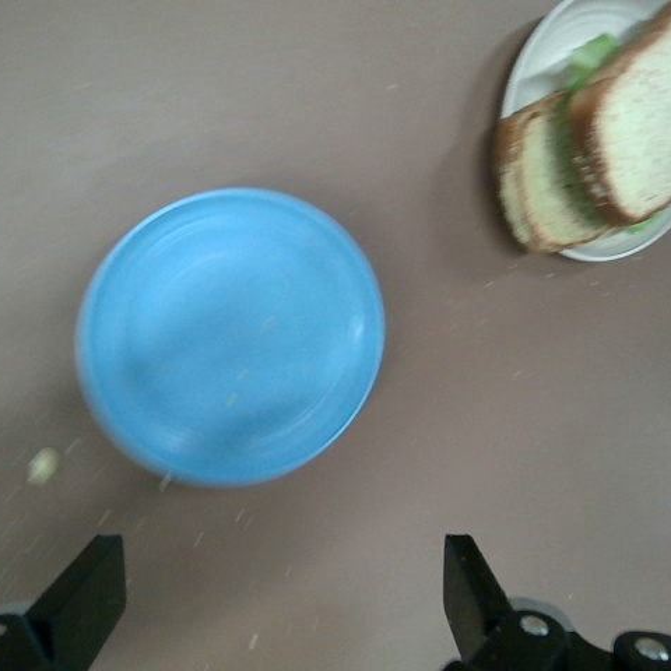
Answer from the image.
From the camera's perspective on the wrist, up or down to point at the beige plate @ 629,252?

up

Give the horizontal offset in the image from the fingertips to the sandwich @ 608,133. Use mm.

right by 194

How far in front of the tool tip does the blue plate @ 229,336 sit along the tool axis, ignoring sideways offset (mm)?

212

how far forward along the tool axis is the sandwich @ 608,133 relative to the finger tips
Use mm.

195

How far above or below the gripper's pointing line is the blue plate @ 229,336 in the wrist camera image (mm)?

up by 47

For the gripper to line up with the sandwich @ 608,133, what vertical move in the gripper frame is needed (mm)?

up by 178

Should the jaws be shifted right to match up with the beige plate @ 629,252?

Yes.

